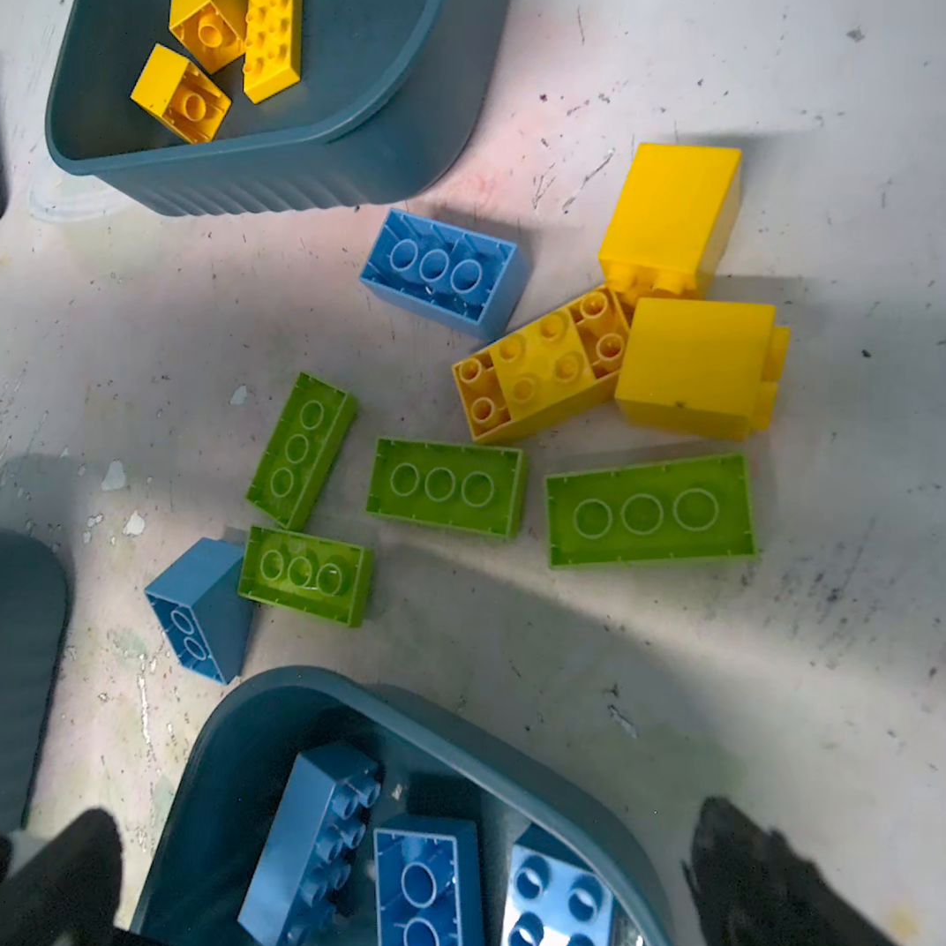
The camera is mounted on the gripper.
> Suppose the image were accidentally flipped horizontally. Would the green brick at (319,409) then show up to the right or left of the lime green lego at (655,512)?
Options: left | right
right
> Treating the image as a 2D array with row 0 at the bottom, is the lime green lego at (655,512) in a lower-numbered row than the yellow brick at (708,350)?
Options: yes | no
yes
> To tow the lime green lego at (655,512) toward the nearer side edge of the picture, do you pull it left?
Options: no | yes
no
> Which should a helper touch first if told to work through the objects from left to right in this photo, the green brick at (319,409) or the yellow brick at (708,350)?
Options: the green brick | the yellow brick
the green brick
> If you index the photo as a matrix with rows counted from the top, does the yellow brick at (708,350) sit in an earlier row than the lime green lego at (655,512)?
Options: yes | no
yes
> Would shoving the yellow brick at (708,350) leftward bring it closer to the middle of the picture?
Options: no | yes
yes
